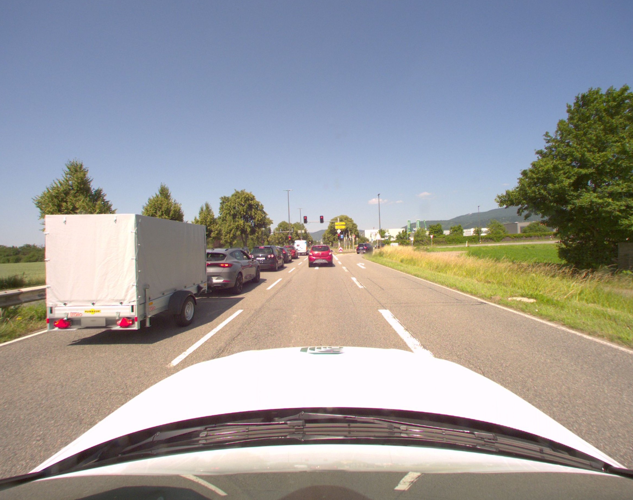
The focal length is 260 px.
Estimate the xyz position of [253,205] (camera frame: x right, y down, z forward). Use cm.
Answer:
(-1633, -1140, 6863)

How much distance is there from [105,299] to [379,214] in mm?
58734

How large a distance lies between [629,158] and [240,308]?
16.2 metres

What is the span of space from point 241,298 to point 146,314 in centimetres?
368

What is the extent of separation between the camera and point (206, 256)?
21.7ft

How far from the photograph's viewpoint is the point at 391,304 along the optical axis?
261 inches

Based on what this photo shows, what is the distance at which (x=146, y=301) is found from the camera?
13.9ft

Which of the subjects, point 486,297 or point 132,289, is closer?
point 132,289

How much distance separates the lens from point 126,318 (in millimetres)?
4067

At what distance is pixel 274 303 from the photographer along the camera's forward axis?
23.5 feet

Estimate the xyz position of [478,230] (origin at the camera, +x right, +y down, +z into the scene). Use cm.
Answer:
(4470, -542, 7315)

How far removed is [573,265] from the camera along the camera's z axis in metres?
15.3

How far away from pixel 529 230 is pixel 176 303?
91.1m

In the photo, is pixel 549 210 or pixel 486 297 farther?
pixel 549 210

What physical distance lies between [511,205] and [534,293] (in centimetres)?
1043

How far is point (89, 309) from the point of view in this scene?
4164 mm

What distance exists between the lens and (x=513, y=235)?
229 feet

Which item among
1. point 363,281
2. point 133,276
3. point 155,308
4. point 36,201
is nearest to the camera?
point 133,276

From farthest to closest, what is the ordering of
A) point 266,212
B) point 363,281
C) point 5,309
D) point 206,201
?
point 266,212 > point 206,201 > point 363,281 > point 5,309

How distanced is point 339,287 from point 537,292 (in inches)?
222

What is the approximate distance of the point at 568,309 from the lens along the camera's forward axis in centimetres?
567

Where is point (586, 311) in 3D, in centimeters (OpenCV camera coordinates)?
(555, 124, 545)

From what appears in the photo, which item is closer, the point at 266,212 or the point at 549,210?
the point at 549,210
